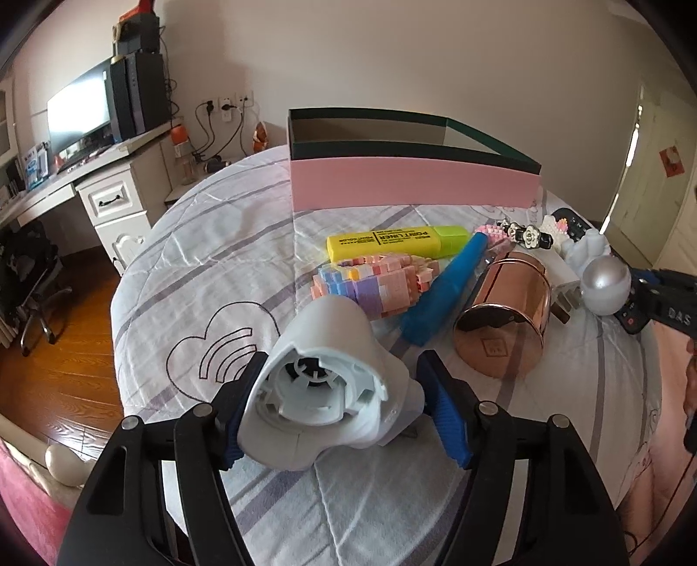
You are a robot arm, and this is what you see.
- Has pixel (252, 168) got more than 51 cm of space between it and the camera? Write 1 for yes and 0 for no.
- 0
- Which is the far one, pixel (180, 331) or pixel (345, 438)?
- pixel (180, 331)
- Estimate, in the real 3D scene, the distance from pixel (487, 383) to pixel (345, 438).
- 7.5 cm
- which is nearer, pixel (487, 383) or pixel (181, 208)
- pixel (487, 383)
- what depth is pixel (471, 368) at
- 11.4 cm
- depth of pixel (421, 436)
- 9.3 cm
